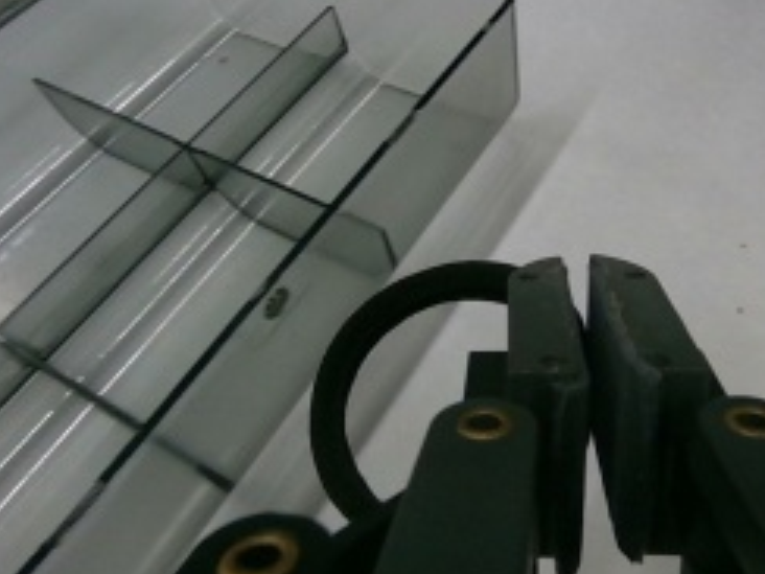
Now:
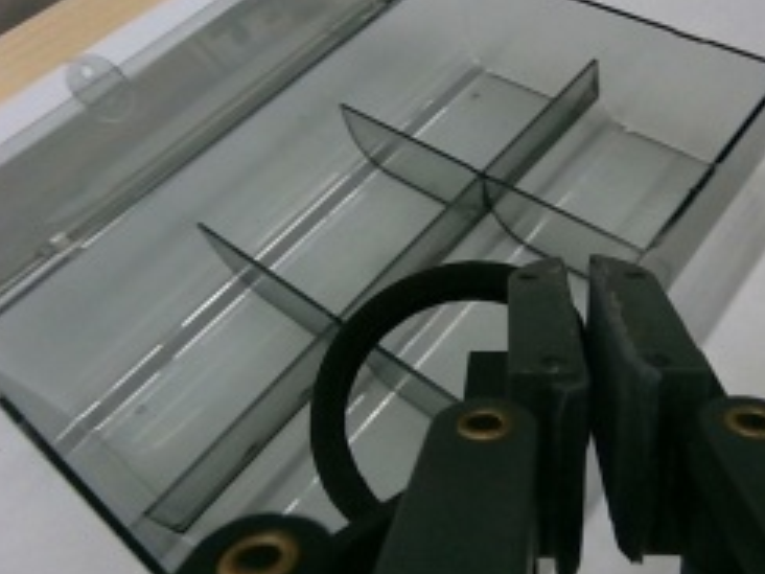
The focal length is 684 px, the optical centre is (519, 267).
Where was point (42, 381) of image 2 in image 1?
out of view
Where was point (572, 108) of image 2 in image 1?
[316, 64]
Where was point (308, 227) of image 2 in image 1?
[13, 225]
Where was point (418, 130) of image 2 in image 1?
[149, 102]
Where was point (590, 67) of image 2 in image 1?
[325, 15]
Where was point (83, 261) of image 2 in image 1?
out of view
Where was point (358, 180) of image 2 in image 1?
[76, 164]
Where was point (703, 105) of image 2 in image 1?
[446, 47]
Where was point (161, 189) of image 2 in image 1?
out of view
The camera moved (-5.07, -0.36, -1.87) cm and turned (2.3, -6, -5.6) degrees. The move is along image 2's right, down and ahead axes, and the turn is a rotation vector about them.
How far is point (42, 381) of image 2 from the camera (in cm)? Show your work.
Same point in image 1: out of view, so can't triangulate
Estimated depth ≈ 19.8 cm
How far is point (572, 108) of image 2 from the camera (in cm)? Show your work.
Same point in image 1: (316, 64)
Lens distortion: small
With the camera's turn undone = (316, 64) rotated by (-2.3, 6, 5.6) degrees = (412, 83)
Disparity in x = 412 - 572 = -160 px
Pixels from centre = 412 - 519 = -107 px
Depth = (focal length × move right - pixels from centre × move ahead) / disparity = (684 × (-5.07) - (-107) × (-1.87)) / (-160) = (-3467.88 - 200.09) / (-160) = -3667.97 / (-160) = 22.9 cm
